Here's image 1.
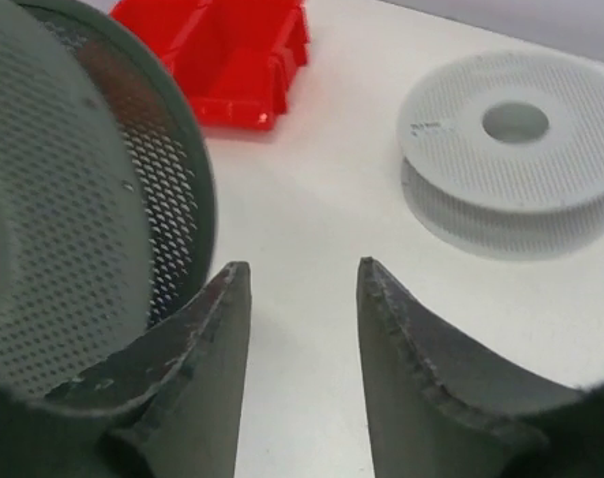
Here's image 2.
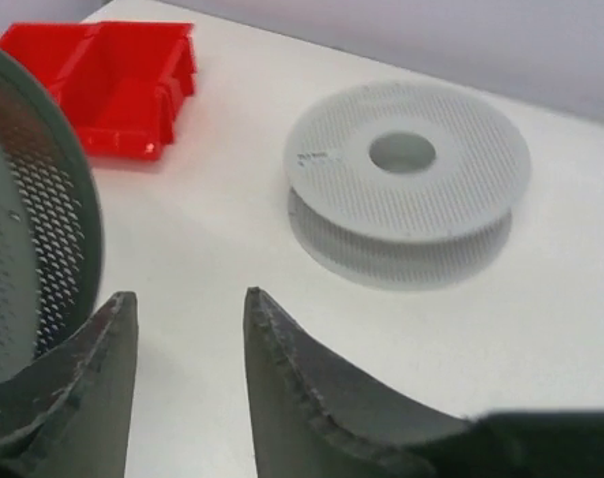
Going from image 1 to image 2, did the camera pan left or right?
Right

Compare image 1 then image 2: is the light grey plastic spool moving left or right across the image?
Left

